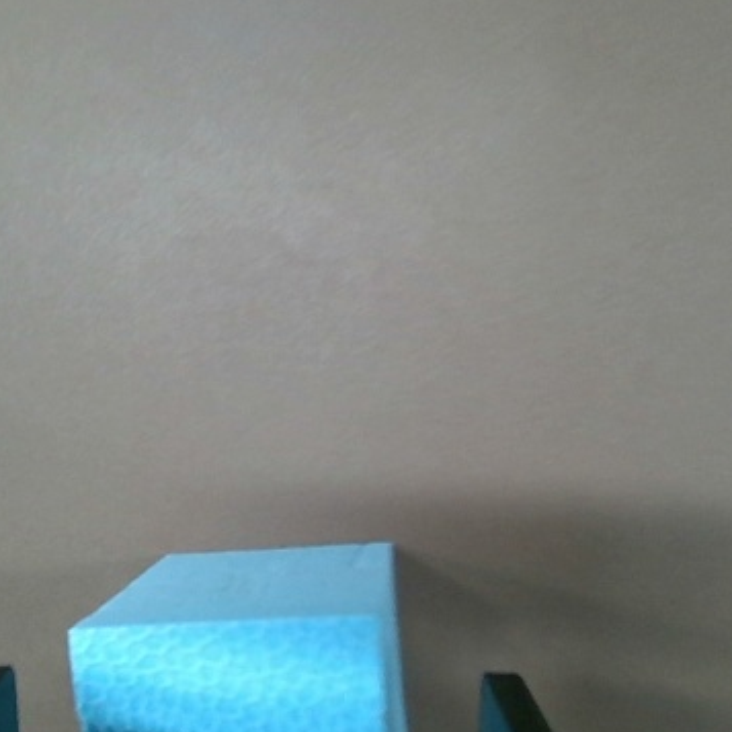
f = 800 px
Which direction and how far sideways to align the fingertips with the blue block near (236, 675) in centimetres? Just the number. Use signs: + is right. -0.2
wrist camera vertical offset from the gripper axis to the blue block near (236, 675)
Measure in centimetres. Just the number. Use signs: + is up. +1.5
